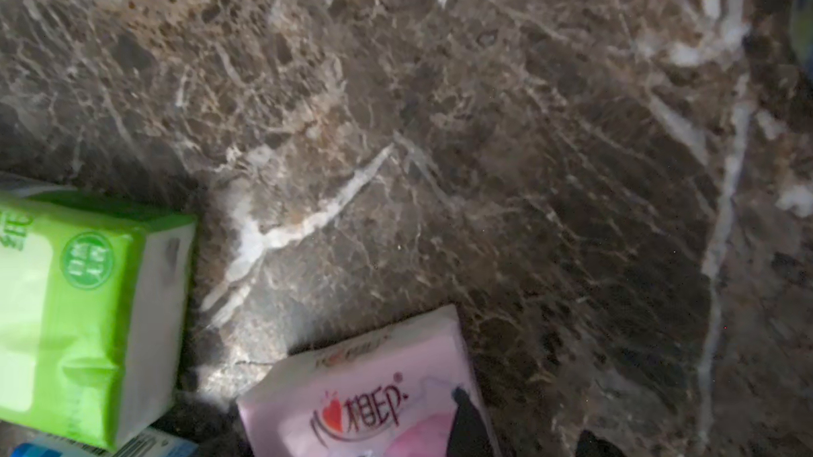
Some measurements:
If the gripper drifted off the lime-green packet at pixel x=23, y=308 and ended up over the pale pink plastic-wrapped tissue packet at pixel x=372, y=439, which way did it drift, left or right?
Options: right | left
=> right
To back away from the lime-green packet at pixel x=23, y=308, should the gripper move toward the left or right side of the image?
Options: right | left
=> right
